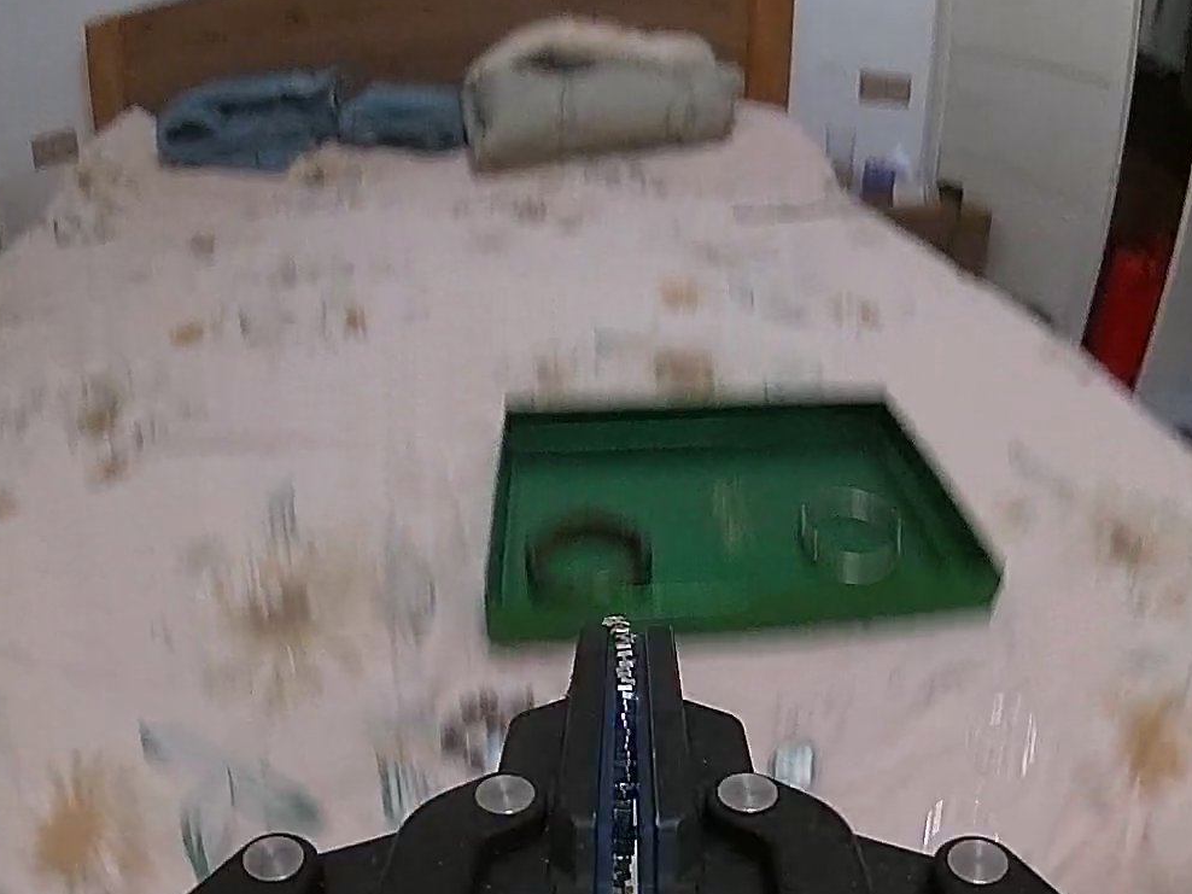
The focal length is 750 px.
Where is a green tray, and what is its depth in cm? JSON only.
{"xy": [849, 613], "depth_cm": 39.2}
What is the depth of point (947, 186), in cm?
176.7
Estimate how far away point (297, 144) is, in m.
1.344
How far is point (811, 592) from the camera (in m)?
0.385
